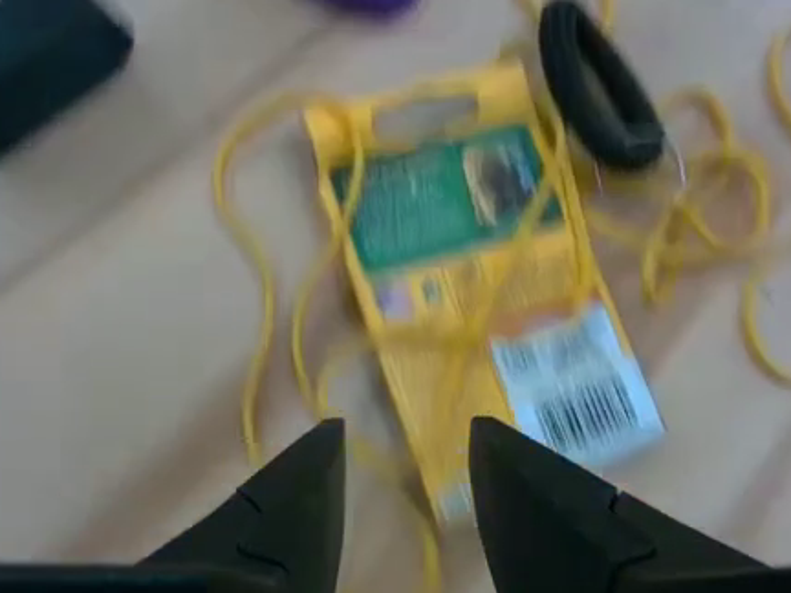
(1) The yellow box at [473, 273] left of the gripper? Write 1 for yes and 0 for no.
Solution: 0
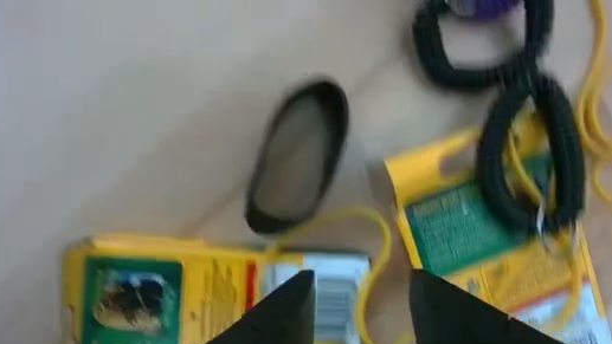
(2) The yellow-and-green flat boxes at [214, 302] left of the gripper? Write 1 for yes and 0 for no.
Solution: 1
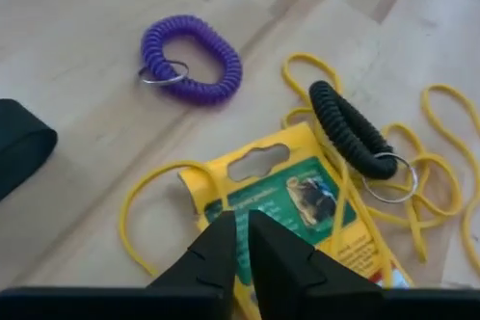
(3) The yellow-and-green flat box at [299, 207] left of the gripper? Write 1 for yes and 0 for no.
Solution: 0
